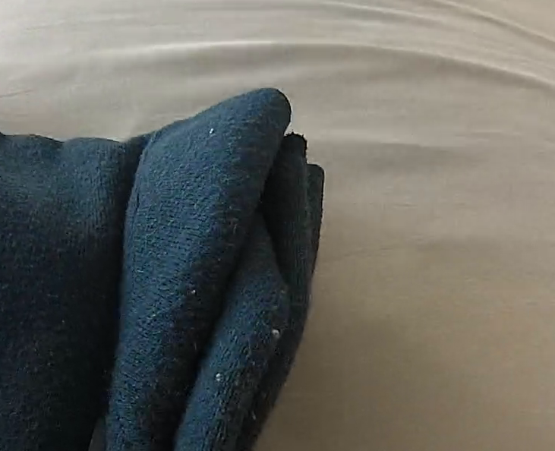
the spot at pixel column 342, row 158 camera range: 292 mm
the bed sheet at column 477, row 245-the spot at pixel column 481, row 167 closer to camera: the bed sheet at column 477, row 245
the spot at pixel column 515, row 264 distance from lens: 262 mm
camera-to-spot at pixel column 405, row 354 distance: 210 mm
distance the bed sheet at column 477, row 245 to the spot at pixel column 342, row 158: 99 mm
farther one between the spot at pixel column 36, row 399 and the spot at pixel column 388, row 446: the spot at pixel column 388, row 446
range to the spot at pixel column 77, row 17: 401 mm
